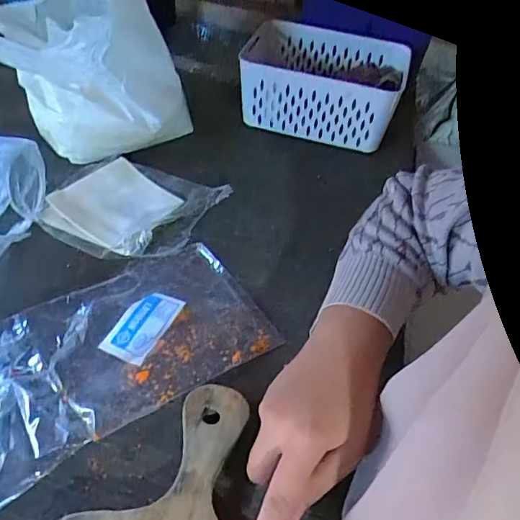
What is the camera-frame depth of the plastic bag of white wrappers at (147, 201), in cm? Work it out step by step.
Opposite edges: (38, 222), (231, 188)
Physical span parallel to the image plane ≈ 20.8 cm
Span in the image = √((231 − 38)² + (222 − 188)²) = 196 px
Focal length ≈ 490 px
Distance from the camera = focal length × physical span ÷ span in the image = 490 × 20.8 ÷ 196 = 52.0 cm
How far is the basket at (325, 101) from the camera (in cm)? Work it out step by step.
Opposite edges: (238, 55), (403, 91)
Physical span parallel to the image plane ≈ 23.2 cm
Span in the image = √((403 − 238)² + (91 − 55)²) = 169 px
Distance from the camera = focal length × physical span ÷ span in the image = 490 × 23.2 ÷ 169 = 67.3 cm
